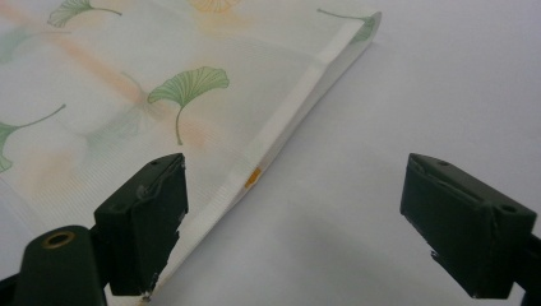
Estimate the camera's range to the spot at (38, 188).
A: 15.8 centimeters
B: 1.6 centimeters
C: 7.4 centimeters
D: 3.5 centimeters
A
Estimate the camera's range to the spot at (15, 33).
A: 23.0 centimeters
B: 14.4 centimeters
A
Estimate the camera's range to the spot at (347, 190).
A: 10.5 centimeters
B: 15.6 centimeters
B
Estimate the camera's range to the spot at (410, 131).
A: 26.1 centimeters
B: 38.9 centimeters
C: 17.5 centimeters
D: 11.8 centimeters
C
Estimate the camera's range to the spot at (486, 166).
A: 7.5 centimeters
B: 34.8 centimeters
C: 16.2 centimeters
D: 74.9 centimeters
C
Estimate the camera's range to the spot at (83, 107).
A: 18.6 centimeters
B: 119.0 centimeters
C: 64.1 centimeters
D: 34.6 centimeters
A
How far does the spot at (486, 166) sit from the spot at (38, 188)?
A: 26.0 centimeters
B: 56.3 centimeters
A
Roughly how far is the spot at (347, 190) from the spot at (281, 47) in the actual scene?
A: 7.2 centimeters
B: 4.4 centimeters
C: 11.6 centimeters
C
